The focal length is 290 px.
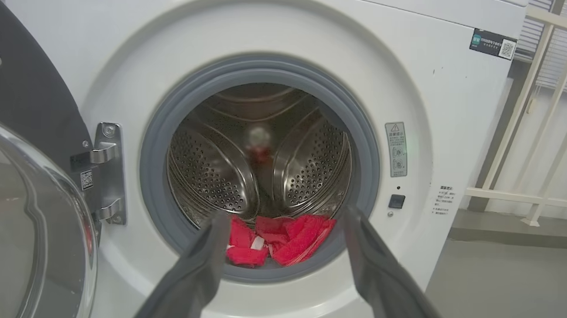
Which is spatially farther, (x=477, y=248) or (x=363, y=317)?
(x=477, y=248)

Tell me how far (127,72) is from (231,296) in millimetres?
359

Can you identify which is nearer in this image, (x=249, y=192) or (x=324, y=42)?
(x=324, y=42)

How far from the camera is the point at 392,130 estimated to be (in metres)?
0.402

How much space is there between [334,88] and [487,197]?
1.427m

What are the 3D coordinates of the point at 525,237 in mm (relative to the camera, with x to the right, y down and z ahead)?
(1196, 381, 1316)

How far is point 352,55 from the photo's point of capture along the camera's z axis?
1.205 ft

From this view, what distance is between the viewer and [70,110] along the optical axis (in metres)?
0.290

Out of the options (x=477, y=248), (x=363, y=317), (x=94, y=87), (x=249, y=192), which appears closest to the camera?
(x=94, y=87)

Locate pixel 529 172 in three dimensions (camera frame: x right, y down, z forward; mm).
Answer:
(1240, 63, 1382)

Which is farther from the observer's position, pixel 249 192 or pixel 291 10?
pixel 249 192

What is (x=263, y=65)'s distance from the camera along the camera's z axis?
362 millimetres

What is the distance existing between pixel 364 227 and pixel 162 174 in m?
0.351

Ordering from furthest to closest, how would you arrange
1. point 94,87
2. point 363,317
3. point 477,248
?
point 477,248
point 363,317
point 94,87

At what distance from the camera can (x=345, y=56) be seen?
36.8 cm

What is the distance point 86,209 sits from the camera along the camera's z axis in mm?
215

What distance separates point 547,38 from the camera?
1.182 m

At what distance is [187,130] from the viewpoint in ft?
2.428

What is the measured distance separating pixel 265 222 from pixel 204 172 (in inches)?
9.62

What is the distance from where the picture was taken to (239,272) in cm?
43.7

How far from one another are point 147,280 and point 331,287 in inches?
11.69

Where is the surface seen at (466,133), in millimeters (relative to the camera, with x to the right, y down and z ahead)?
(256, -35, 395)

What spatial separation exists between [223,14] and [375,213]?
341 mm
